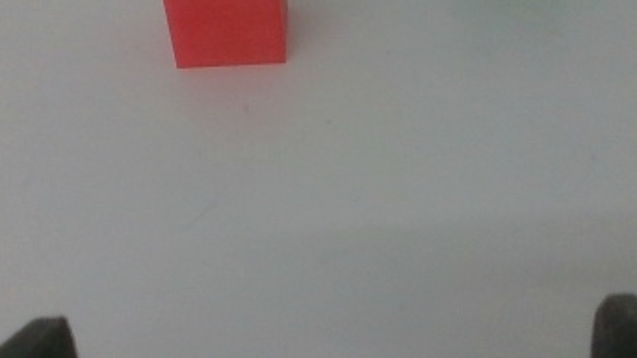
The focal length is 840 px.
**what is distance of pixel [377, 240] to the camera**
Looks like 294 millimeters.

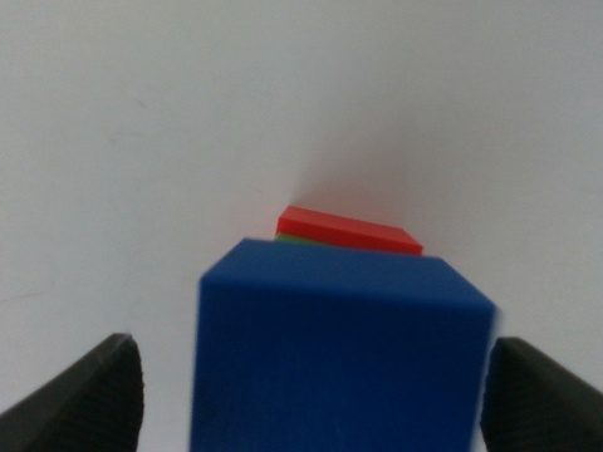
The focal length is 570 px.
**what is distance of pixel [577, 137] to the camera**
Looks like 237 millimeters.

